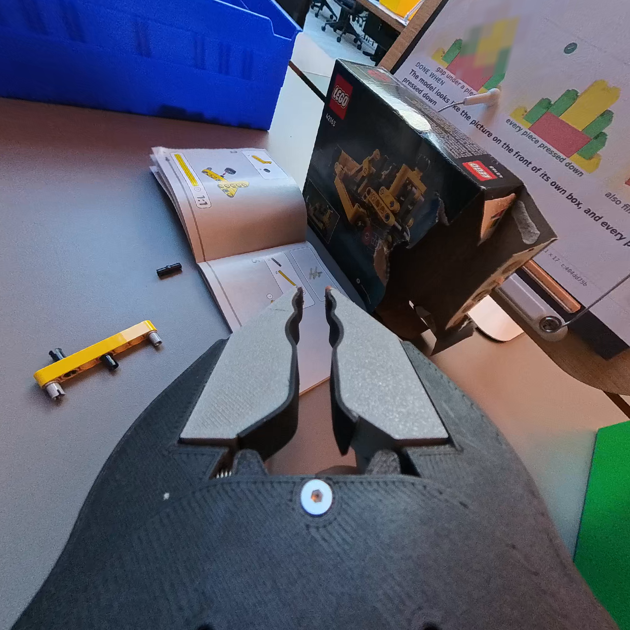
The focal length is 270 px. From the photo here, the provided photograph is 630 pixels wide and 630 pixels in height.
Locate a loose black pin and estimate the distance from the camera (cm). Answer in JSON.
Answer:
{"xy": [169, 271], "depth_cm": 18.6}

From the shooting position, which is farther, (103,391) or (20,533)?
(103,391)

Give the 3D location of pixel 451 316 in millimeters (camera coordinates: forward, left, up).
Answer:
(176, -91, -1)

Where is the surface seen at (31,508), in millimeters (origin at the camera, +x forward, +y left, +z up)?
(110, 117, -80)

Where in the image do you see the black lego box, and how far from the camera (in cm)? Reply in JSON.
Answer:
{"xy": [409, 189], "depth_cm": 16.5}

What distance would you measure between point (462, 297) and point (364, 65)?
0.177m

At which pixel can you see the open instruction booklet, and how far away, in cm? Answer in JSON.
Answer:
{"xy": [238, 210], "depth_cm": 20.4}

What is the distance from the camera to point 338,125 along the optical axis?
0.195m

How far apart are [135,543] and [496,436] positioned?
77 millimetres

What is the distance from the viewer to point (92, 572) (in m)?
0.043

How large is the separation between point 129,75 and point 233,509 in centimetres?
35.7

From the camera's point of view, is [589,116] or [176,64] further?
[176,64]

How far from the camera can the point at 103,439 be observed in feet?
0.423

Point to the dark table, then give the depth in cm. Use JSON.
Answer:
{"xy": [68, 210], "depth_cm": 19.0}

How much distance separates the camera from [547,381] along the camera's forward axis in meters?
0.258

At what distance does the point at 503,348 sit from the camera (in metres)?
0.265

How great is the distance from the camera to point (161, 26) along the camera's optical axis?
22.4 centimetres

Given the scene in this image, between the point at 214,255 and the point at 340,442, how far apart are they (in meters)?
0.158

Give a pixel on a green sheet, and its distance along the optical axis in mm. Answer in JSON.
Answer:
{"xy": [609, 512], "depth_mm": 177}

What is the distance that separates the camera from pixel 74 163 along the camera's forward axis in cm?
21.4

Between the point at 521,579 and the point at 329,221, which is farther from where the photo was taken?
the point at 329,221

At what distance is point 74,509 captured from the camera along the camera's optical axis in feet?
0.372
